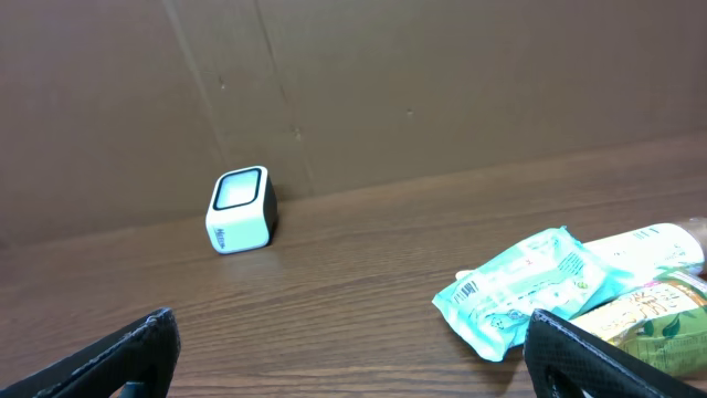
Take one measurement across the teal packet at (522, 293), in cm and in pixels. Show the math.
Real size: about 12.1 cm
Edge pixels: (455, 331), (594, 254)
Size in pixels = sqrt((594 - 455)^2 + (331 - 254)^2) = 159 px
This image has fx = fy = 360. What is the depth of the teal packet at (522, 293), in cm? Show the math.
Distance from the camera = focal length * real size / size in pixels = 360 * 12.1 / 159 = 27.4 cm
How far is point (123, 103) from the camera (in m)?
0.629
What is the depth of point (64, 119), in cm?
65.8
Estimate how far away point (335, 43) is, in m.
0.547
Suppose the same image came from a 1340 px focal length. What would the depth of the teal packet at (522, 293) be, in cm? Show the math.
Distance from the camera = focal length * real size / size in pixels = 1340 * 12.1 / 159 = 102.0 cm
